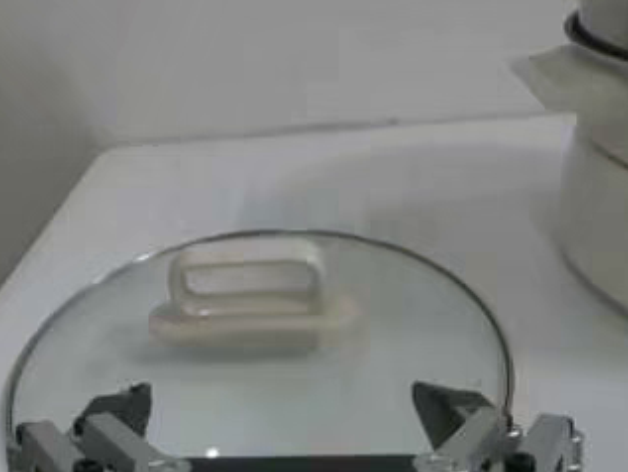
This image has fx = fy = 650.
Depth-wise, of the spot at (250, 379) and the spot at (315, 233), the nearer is the spot at (250, 379).
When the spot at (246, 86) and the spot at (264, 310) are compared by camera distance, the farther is the spot at (246, 86).
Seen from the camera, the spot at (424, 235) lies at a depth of 50.1 cm.
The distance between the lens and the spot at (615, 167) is 37.6 cm.
